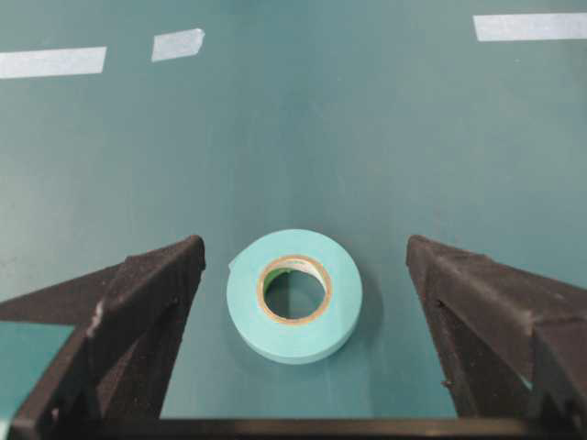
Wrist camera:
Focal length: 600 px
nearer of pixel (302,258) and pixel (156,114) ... Pixel (302,258)
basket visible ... 0
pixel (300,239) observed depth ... 0.24 meters
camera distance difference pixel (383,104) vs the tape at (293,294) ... 0.04 meters
